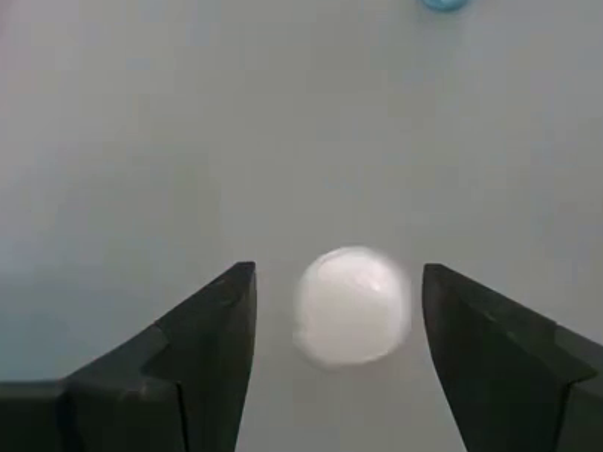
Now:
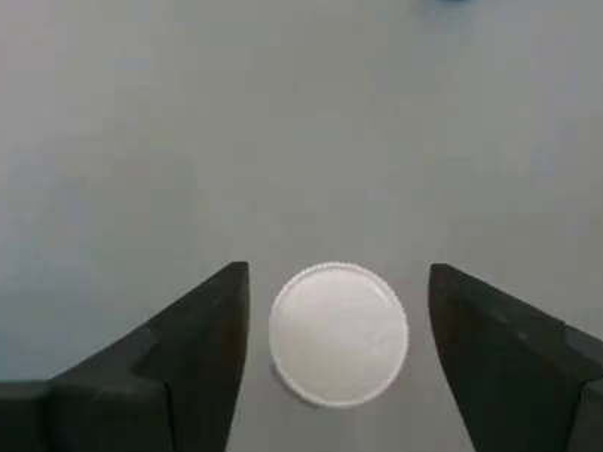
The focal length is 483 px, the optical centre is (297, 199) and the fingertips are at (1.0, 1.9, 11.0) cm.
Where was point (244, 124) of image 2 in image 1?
[255, 128]
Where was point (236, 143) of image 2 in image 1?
[248, 146]
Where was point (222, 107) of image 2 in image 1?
[234, 112]
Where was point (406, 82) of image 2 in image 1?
[402, 88]
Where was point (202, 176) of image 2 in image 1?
[218, 177]
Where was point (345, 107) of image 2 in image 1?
[347, 113]
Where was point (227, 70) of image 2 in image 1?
[239, 77]
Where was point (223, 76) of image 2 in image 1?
[235, 83]
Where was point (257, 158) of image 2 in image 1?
[268, 160]
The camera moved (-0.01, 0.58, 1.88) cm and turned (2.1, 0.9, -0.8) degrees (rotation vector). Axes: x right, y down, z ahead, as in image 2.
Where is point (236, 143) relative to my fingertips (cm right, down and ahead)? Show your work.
In image 1: (248, 146)
Lens distortion: small
Without the rotation = (248, 146) rotated by (-2.1, -0.9, 0.8) degrees = (241, 163)
Parallax in y = 163 − 143 = 20 px
Pixels from centre = 163 − 199 = -36 px
Depth = (focal length × move down − pixels from centre × move ahead) ÷ parallax = (483 × 0.58 − (-36) × 1.88) ÷ 20 = (280.14 − (-67.68)) ÷ 20 = 347.82 ÷ 20 = 17.4 cm
Right of the camera = (x − centre x) × depth ÷ focal length = (236 − 297) × 17.4 ÷ 483 = -2.2 cm
Down from the camera = (y − centre y) × depth ÷ focal length = (143 − 199) × 17.4 ÷ 483 = -2.0 cm
From the fingertips = (right, down, depth) − fingertips = (-2.2, -2.0, 17.4) − (1.0, 1.9, 11.0) = (-3.2, -3.9, 6.4) cm
Between the fingers? no
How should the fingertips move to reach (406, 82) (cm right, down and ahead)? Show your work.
In image 1: (402, 88)
Lens distortion: small
Without the rotation = (402, 88) rotated by (-2.1, -0.9, 0.8) degrees = (395, 108)
Parallax in y = 108 − 82 = 26 px
Pixels from centre = 108 − 199 = -91 px
Depth = (focal length × move down − pixels from centre × move ahead) ÷ parallax = (483 × 0.58 − (-91) × 1.88) ÷ 26 = (280.14 − (-171.08)) ÷ 26 = 451.22 ÷ 26 = 17.4 cm
Right of the camera = (x − centre x) × depth ÷ focal length = (406 − 297) × 17.4 ÷ 483 = 3.9 cm
Down from the camera = (y − centre y) × depth ÷ focal length = (82 − 199) × 17.4 ÷ 483 = -4.2 cm
From the fingertips = (right, down, depth) − fingertips = (3.9, -4.2, 17.4) − (1.0, 1.9, 11.0) = (2.9, -6.1, 6.4) cm
Between the fingers? no
